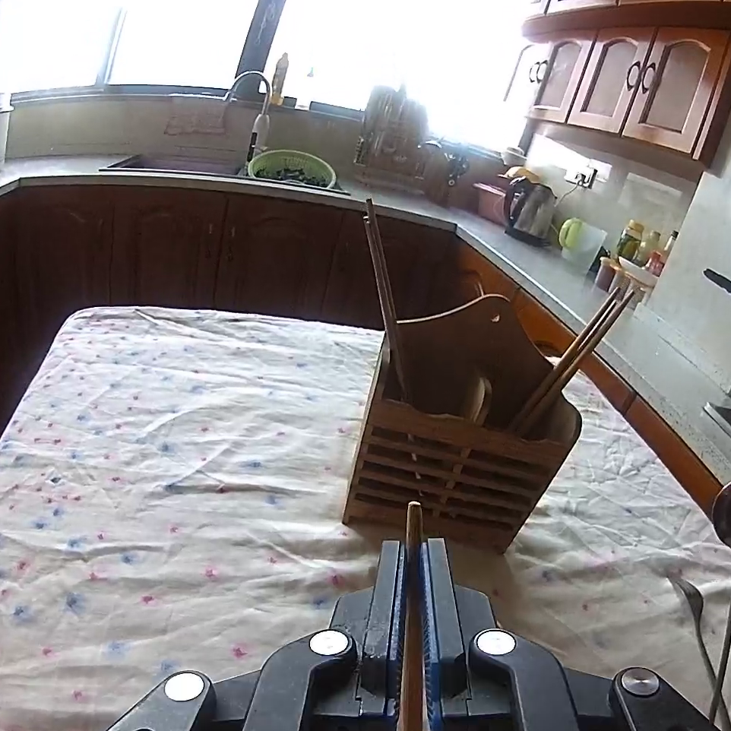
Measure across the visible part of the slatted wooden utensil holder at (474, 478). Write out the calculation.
Actual size: about 19.2 cm
Edge pixels: (448, 538), (497, 295)
Size in the image = sqrt((497 - 448)^2 + (538 - 295)^2) = 248 px
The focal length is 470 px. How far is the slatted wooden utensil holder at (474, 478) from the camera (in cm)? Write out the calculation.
Depth = focal length * actual size / size in the image = 470 * 19.2 / 248 = 36.4 cm
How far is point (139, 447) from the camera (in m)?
0.35
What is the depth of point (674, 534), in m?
0.47
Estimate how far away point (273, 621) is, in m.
0.27
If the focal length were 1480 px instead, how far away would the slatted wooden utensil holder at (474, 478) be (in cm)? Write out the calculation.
Depth = focal length * actual size / size in the image = 1480 * 19.2 / 248 = 114.6 cm
